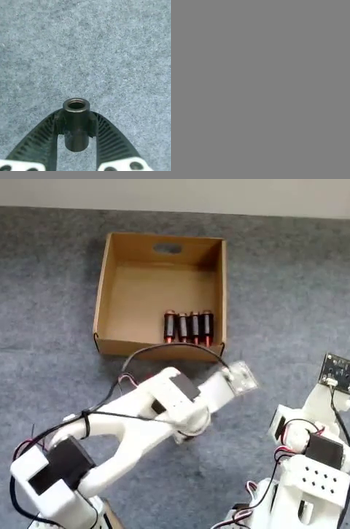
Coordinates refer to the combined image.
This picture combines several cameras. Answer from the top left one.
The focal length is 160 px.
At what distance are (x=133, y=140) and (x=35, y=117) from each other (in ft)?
0.323

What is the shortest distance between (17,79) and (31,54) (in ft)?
0.095

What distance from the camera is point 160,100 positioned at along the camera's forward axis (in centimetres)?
15.8

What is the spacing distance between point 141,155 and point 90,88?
0.082m

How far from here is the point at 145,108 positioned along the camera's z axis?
0.520 feet

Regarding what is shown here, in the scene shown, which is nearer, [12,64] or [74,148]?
[74,148]

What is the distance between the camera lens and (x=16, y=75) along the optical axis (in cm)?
16.4

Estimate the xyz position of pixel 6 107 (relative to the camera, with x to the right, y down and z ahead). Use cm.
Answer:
(-7.8, 2.2, 16.4)

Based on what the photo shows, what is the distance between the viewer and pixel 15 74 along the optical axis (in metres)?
0.164

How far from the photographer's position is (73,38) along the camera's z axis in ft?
0.536

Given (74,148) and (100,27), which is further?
(100,27)

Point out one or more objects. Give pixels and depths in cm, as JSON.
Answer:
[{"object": "black sleeve", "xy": [76, 124], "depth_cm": 11.0}]

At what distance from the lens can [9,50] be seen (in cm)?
16.5

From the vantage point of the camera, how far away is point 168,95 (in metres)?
0.158

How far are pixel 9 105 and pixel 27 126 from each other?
28 millimetres

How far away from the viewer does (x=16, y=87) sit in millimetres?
164

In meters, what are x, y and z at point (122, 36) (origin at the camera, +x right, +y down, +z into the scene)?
(0.037, -0.049, 0.161)

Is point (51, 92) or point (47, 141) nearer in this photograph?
point (47, 141)
